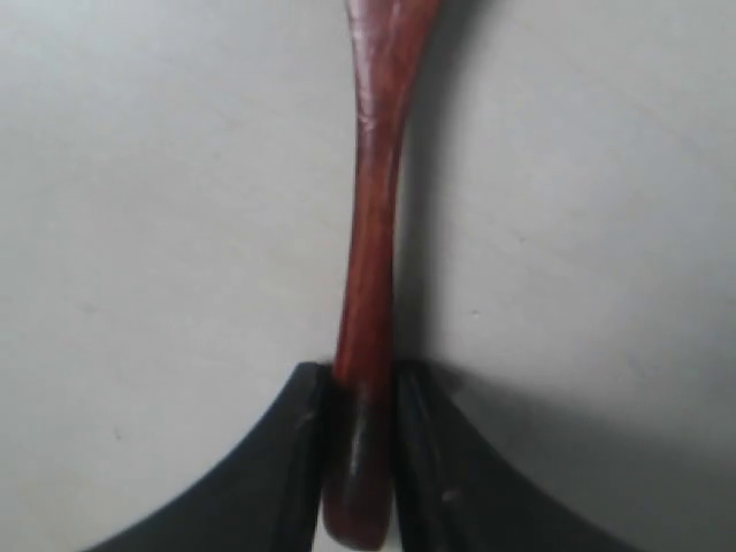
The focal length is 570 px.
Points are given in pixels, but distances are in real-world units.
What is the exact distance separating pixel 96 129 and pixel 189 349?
1.95 inches

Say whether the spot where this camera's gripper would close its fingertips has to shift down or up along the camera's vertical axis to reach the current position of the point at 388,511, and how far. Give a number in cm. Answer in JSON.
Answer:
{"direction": "down", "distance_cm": 2.0}

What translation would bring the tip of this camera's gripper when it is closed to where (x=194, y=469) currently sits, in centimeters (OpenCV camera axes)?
(-4.0, 2.0, 1.5)

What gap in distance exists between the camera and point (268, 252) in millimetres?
116

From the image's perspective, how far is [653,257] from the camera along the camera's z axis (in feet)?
0.348

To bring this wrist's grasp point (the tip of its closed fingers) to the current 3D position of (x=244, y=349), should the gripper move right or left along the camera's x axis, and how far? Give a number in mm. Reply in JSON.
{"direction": "left", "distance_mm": 26}

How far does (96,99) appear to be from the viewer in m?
0.111

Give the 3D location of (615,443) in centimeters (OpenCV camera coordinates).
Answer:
(5.2, 4.0, 11.9)

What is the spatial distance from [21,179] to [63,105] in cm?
1.9

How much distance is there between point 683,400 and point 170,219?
0.360 ft

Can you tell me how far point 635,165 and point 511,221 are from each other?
23mm

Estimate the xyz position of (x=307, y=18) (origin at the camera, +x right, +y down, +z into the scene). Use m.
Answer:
(-0.010, -0.041, 0.101)

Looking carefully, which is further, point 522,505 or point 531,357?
point 531,357

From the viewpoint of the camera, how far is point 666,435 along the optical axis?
11.7 cm

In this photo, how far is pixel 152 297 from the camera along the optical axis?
12.3 centimetres

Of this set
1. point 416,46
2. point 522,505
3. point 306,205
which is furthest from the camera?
point 306,205

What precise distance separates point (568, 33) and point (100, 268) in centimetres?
10.3

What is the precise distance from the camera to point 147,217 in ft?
0.384

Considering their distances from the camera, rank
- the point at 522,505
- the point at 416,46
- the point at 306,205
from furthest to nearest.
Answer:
the point at 306,205
the point at 416,46
the point at 522,505

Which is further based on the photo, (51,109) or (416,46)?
(51,109)

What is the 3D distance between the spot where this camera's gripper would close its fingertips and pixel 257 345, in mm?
26

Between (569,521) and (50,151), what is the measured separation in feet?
0.371

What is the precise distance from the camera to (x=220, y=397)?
128 mm

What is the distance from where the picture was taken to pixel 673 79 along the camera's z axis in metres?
0.097

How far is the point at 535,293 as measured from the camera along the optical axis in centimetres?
11.1

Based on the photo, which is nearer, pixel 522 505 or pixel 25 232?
pixel 522 505

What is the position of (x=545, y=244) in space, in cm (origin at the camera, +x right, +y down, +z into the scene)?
(3.4, -0.2, 10.8)
